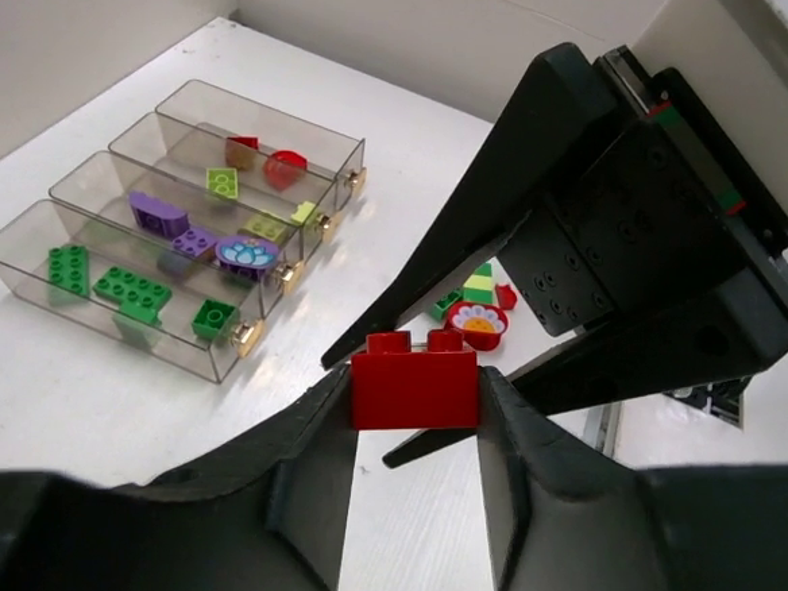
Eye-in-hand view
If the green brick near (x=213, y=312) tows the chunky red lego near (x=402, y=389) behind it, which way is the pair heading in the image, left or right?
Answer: Left
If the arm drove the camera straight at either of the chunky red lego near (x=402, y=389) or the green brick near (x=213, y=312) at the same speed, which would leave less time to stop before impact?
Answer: The chunky red lego
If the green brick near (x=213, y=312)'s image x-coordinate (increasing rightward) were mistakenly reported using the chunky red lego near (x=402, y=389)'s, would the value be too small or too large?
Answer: Too large
